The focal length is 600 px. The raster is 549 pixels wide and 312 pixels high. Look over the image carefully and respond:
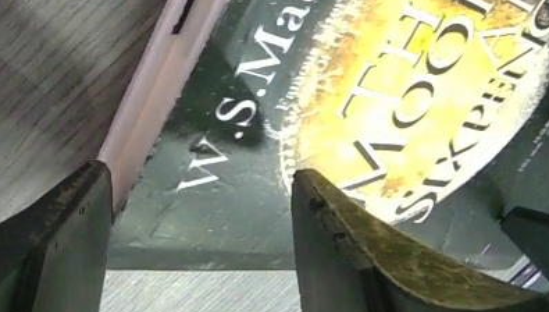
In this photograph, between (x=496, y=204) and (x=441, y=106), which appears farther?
(x=496, y=204)

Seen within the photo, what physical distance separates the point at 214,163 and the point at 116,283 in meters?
0.065

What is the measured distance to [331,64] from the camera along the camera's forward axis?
14.9cm

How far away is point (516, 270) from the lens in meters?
0.302

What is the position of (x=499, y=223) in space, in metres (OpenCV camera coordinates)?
(0.090, 0.027, 0.257)

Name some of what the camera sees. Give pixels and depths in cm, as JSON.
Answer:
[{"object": "book", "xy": [399, 43], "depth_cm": 15.8}]

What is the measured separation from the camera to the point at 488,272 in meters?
0.287

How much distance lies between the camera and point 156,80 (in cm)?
13.5

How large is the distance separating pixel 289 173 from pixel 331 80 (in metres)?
0.030

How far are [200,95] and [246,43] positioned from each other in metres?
0.015

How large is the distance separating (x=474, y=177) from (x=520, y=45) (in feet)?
0.176

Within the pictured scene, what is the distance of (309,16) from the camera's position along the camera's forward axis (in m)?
0.136

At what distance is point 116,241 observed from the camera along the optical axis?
15.0cm

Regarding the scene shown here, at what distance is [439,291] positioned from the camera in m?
0.073

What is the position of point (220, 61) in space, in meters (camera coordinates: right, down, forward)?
(-0.012, -0.021, 0.131)

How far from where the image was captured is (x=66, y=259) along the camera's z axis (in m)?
0.098

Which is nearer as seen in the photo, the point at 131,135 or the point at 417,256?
the point at 417,256

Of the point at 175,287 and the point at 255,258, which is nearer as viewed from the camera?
the point at 255,258
